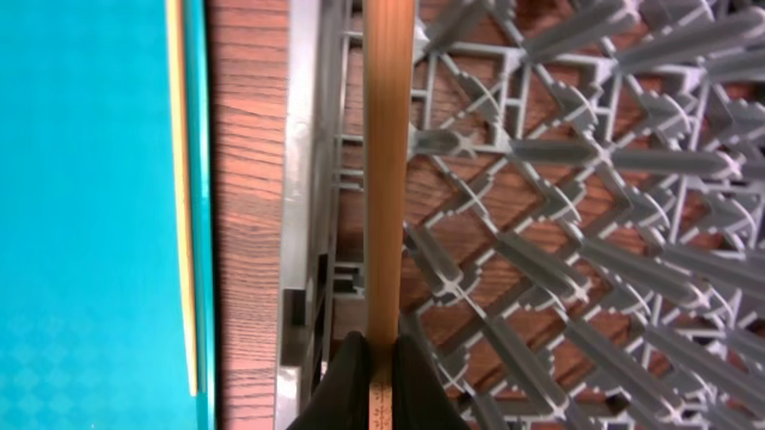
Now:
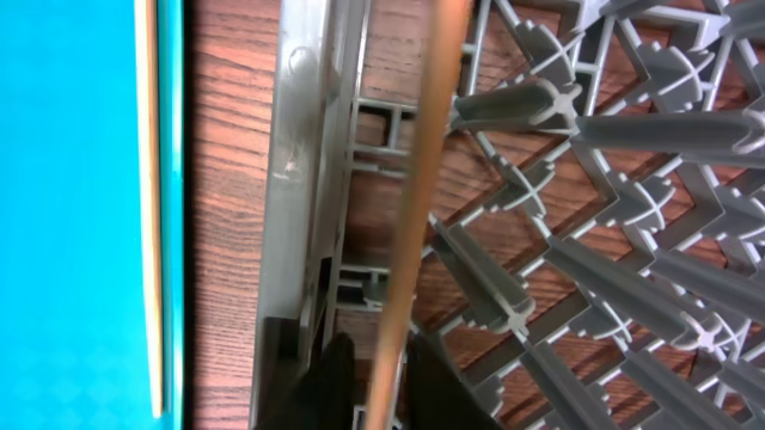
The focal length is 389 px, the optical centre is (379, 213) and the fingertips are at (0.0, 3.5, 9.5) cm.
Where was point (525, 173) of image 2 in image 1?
[470, 184]
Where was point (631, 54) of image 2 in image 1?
[548, 89]
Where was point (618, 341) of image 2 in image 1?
[559, 312]
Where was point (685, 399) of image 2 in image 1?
[612, 357]
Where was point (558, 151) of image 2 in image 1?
[498, 165]
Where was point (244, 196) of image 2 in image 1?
[256, 213]
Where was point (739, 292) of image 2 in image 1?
[636, 266]
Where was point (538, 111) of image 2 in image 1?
[451, 147]
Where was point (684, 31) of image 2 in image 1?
[587, 70]
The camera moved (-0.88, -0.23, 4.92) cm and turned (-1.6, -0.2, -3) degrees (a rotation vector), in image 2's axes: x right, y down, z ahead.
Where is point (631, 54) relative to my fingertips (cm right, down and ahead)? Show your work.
Match in image 1: (548, 89)
Lens distortion: small
With the camera's turn undone = (548, 89) rotated by (1.6, 0.2, 3) degrees = (558, 86)
Parallax in x = 558 - 631 = -73 px
Pixels from centre = 558 - 379 = 179 px
Depth = (focal length * move right - pixels from centre * move ahead) / parallax = (389 * (-0.88) - 179 * 4.92) / (-73) = (-342.32 - 880.68) / (-73) = -1223 / (-73) = 16.8 cm
Right of the camera ≈ 11.1 cm
Down from the camera ≈ -6.9 cm
Offset = (right, down, depth) - fingertips = (11.1, -6.9, 16.8) - (0.0, 3.5, 9.5) = (11.1, -10.4, 7.3) cm
Between the fingers? no
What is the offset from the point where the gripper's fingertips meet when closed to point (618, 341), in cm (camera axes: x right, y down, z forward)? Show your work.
Match in image 1: (559, 312)
Lens distortion: small
With the camera's turn undone = (559, 312) rotated by (1.6, 0.2, 3) degrees = (554, 310)
Parallax in x = 554 - 618 = -64 px
Pixels from centre = 554 - 379 = 175 px
Depth = (focal length * move right - pixels from centre * move ahead) / parallax = (389 * (-0.88) - 175 * 4.92) / (-64) = (-342.32 - 861) / (-64) = -1203.32 / (-64) = 18.8 cm
Right of the camera ≈ 11.7 cm
Down from the camera ≈ 6.2 cm
Offset = (right, down, depth) - fingertips = (11.7, 6.2, 18.8) - (0.0, 3.5, 9.5) = (11.7, 2.7, 9.3) cm
Between the fingers? no
